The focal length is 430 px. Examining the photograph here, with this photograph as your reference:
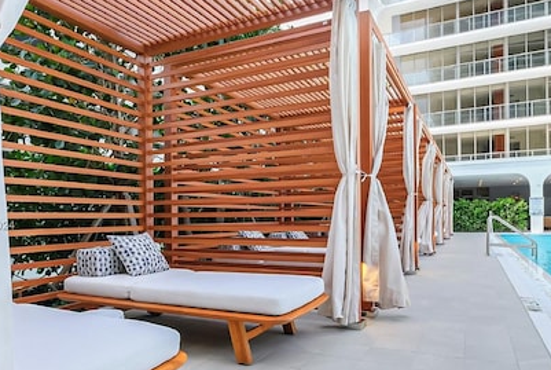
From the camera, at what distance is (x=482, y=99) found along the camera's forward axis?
1952 centimetres

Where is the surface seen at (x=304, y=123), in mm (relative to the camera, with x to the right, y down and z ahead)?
(292, -609, 4393)

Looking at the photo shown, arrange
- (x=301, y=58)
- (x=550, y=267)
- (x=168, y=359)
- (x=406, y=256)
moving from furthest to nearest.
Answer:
(x=550, y=267) > (x=406, y=256) > (x=301, y=58) > (x=168, y=359)

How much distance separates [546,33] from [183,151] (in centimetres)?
1967

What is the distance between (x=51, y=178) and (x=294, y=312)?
273 centimetres

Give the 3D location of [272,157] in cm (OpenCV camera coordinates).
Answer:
(-3, -27, 456)

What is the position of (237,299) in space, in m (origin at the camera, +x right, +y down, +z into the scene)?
(-0.26, 0.77, 2.80)

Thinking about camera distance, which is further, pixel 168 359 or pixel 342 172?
pixel 342 172

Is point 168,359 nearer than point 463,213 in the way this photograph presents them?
Yes

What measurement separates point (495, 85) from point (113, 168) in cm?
1915

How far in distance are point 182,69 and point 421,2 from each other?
19.1 m

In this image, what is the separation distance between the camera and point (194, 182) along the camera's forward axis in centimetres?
515

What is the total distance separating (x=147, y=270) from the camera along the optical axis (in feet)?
12.7

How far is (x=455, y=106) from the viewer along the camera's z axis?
65.3ft

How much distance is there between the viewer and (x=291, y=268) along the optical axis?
4305 millimetres

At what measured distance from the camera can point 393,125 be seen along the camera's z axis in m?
8.39

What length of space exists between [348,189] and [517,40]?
64.2 ft

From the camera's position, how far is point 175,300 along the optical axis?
9.94ft

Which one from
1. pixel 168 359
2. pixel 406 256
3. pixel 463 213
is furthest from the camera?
pixel 463 213

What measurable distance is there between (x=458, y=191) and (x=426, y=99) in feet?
17.0

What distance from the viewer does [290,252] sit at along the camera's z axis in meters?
4.58

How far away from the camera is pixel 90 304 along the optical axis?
3.63 m
